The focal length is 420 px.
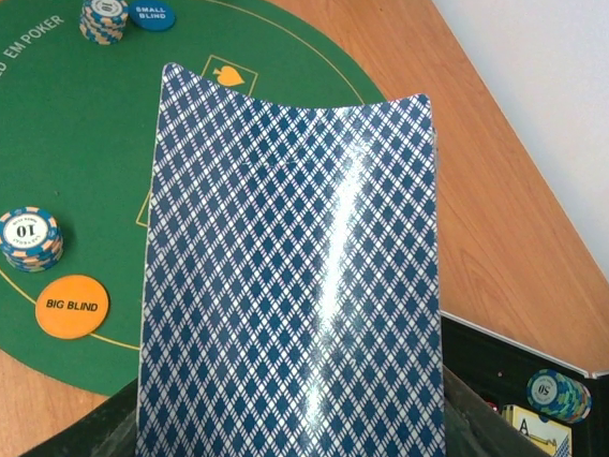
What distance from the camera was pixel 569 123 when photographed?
0.55 m

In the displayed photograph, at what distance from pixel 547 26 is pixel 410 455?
2.097 ft

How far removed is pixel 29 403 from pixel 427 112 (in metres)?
0.32

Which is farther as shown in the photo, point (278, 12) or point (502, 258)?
point (278, 12)

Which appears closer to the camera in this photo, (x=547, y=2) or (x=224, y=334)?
(x=224, y=334)

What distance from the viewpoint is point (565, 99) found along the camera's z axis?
0.55 meters

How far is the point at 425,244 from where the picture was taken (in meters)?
0.08

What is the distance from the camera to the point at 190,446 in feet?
0.22

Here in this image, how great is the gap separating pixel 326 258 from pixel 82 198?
33.3cm

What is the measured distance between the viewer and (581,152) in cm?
53.9

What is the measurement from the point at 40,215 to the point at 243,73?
10.43 inches

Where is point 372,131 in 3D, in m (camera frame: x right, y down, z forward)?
(0.015, -0.021, 0.090)

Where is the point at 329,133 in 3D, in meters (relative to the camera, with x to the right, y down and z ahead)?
(0.005, -0.020, 0.090)

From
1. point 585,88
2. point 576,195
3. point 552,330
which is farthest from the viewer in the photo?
point 576,195

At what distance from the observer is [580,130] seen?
0.54 metres

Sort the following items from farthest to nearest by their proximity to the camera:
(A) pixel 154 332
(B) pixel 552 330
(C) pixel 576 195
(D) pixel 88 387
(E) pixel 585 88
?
(C) pixel 576 195 → (E) pixel 585 88 → (B) pixel 552 330 → (D) pixel 88 387 → (A) pixel 154 332

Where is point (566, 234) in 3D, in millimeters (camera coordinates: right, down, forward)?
(339, 8, 540)

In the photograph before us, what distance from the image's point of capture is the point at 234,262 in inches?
3.05

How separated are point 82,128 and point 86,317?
17.6 cm

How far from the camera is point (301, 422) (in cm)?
7.2

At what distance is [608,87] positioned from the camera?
0.50m

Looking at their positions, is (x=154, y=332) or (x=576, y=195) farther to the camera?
(x=576, y=195)
